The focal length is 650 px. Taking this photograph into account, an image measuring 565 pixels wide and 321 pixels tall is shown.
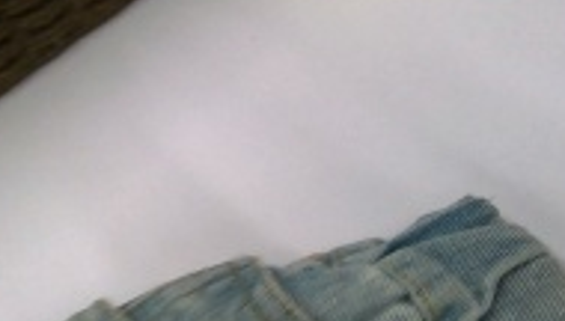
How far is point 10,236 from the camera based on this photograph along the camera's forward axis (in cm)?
22.2

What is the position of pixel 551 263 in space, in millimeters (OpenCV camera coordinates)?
(62, 24, 159)

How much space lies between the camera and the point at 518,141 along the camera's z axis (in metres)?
0.217

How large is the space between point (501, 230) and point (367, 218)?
5.1 centimetres

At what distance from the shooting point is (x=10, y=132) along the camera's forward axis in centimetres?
25.0

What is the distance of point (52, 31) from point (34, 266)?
3.92 inches

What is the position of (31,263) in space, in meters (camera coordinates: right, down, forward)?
(-0.087, 0.035, 0.214)

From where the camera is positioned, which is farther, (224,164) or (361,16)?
(361,16)

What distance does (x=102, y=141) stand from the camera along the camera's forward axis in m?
0.241

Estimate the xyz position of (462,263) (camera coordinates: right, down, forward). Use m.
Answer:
(0.043, 0.025, 0.162)

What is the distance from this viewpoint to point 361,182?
0.216 m

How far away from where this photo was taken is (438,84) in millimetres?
234

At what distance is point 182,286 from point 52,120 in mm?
117

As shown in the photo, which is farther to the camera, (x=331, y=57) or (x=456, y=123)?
(x=331, y=57)

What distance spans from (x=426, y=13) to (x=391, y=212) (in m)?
0.088

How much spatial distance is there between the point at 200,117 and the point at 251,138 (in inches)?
0.89

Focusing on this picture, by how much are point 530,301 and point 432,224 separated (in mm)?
29

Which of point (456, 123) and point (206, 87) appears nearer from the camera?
point (456, 123)

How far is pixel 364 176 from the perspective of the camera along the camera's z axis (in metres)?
0.217

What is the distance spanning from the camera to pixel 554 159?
0.211 metres

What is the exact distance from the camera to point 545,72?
0.231 m
